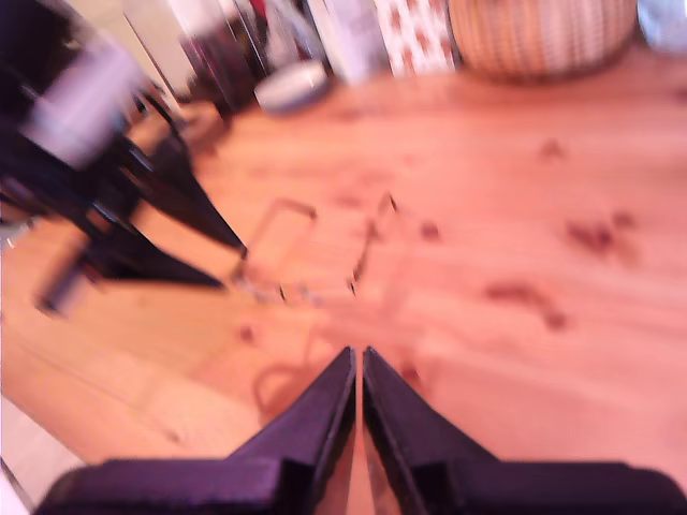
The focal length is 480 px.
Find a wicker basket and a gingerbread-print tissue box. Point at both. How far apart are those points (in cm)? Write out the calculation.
Wicker basket: at (521, 40), depth ≈ 55.7 cm
Gingerbread-print tissue box: at (419, 40), depth ≈ 71.3 cm
Gap in the image plane ≈ 11.8 cm
Depth gap = 71.3 - 55.7 = 15.6 cm
Straight-line distance = √(gap in the image plane² + depth gap²) = √(11.8² + 15.6²) = 19.6 cm
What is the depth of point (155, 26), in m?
1.047
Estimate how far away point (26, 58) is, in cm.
26.9
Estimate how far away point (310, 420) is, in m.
0.090
